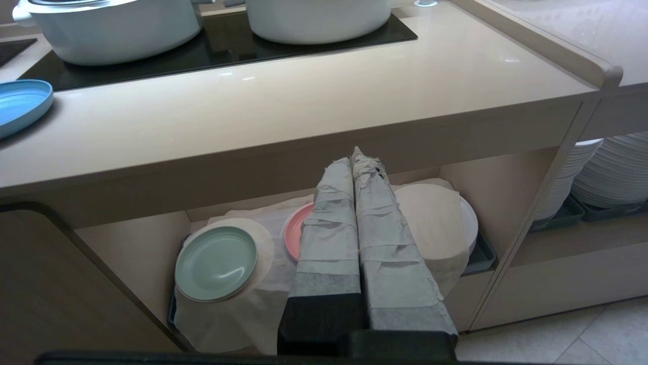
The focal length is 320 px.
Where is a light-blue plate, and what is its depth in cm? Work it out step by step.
Location: (216, 259)
Endpoints: (176, 264), (255, 264)
Size in the image = 255 - 176 = 79 px
Actual size ~ 19.0 cm
Depth = focal length * actual size / size in the image = 320 * 19.0 / 79 = 77.0 cm
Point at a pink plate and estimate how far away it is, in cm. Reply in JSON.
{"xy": [293, 224], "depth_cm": 82.0}
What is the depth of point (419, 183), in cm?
92.9
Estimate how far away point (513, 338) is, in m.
1.050
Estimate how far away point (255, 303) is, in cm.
72.0
